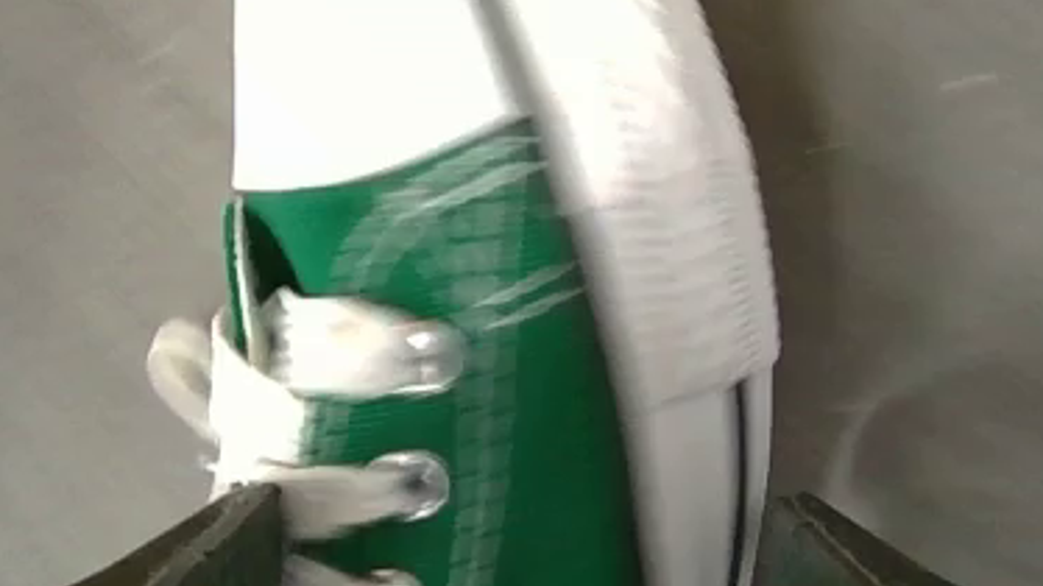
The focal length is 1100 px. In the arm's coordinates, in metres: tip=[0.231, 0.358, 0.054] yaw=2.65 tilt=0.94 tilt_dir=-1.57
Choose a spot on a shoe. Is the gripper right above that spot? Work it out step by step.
Shoe: pixel (489, 344)
Where the gripper would land: (518, 515)
Offset right in the image ≈ 0.006 m (measured in the arm's xy plane; from this camera angle, the point appears left of the landing spot)
Offset up in the image ≈ 0.024 m
Image right, in the arm's axes = (cos(yaw), sin(yaw)) = (cos(2.65), sin(2.65)) = (-0.882, 0.472)
Image up, in the arm's axes = (-sin(yaw), cos(yaw)) = (-0.472, -0.882)
Move = offset right × image right + offset up × image up = 0.006 × (-0.882, 0.472) + 0.024 × (-0.472, -0.882) = (-0.017, -0.018) m
Target = tip + move = (0.231, 0.358) + (-0.017, -0.018) = (0.214, 0.340) m
Distance to move = √((-0.017)² + (-0.018)²) = 0.025 m
Lined up (within 0.02 m)? 0.025 ≥ 0.02, so no
